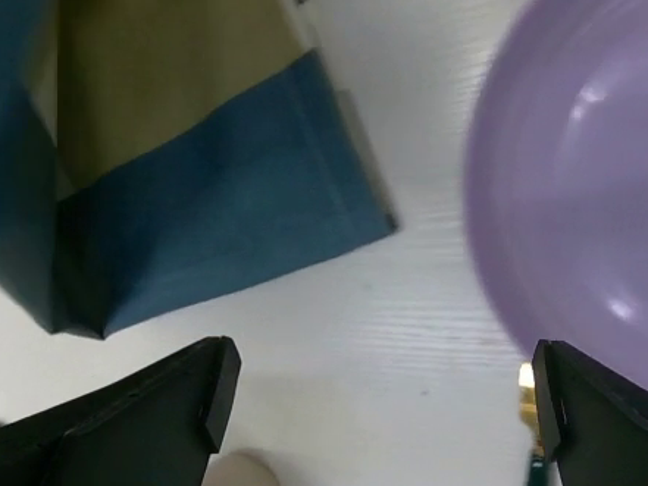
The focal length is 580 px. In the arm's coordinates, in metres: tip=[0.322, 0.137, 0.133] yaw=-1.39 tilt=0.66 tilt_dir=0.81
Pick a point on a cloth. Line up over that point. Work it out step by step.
Cloth: at (175, 112)
Where the gripper would land: (496, 248)
Gap right in the picture ≈ -0.173 m
Gap up in the picture ≈ 0.048 m
Picture right, in the arm's axes = (cos(yaw), sin(yaw)) = (cos(-1.39), sin(-1.39)) = (0.180, -0.984)
Picture up, in the arm's axes = (-sin(yaw), cos(yaw)) = (0.984, 0.180)
Move = gap right × picture right + gap up × picture up = -0.173 × (0.180, -0.984) + 0.048 × (0.984, 0.180) = (0.016, 0.179) m
Target = tip + move = (0.322, 0.137) + (0.016, 0.179) = (0.338, 0.316) m
Length of the move = √(0.016² + 0.179²) = 0.180 m
Lined up already (within 0.02 m)? 0.180 ≥ 0.02, so no
